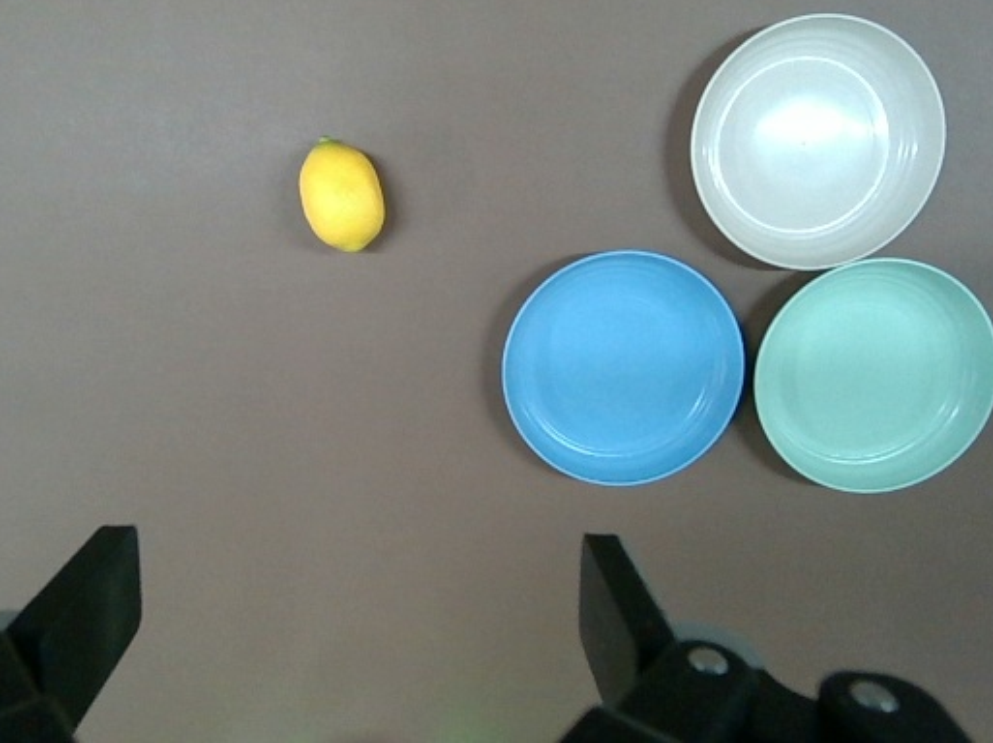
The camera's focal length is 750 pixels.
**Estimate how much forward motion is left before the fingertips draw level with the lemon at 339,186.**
The lemon at 339,186 is 41.0 centimeters ahead.

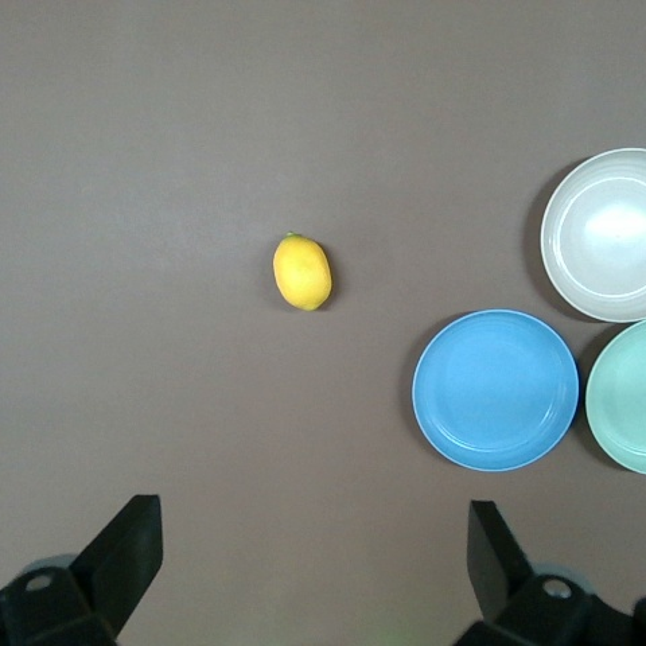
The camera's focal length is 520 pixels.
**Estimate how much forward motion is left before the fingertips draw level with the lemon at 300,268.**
The lemon at 300,268 is 41.9 centimeters ahead.

